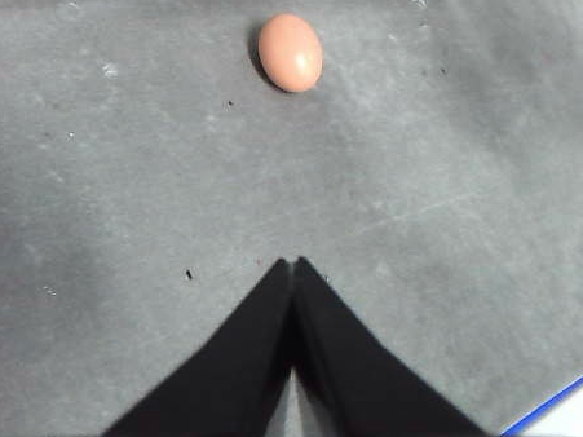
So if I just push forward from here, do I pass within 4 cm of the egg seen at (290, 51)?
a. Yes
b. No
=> a. Yes
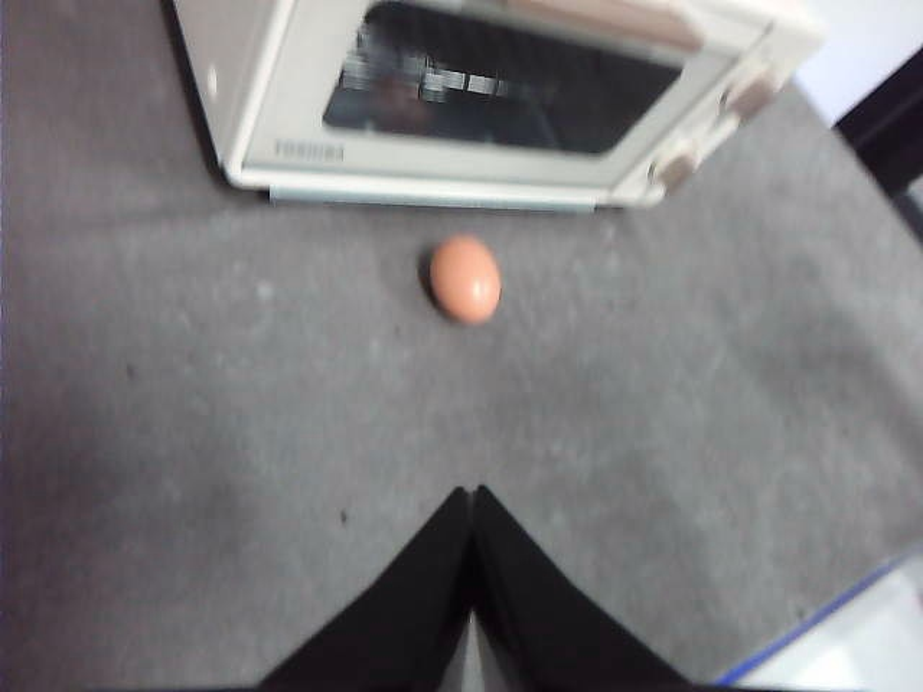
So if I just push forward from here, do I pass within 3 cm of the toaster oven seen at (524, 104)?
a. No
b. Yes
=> a. No
